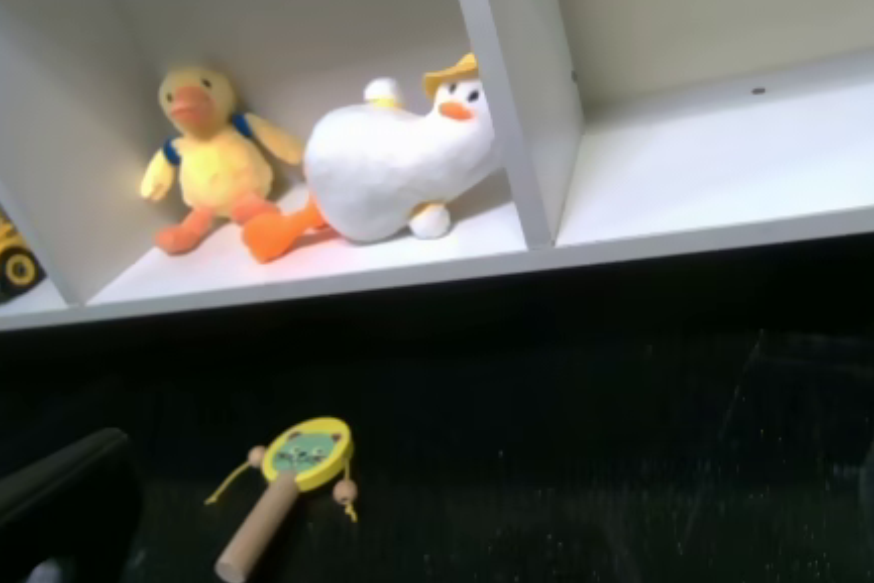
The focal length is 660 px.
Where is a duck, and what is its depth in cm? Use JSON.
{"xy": [392, 160], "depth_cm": 34.6}
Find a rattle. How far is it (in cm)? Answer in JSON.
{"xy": [303, 458], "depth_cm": 34.4}
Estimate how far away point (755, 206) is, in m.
0.297
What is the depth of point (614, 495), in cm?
28.8
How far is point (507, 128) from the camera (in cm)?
29.1
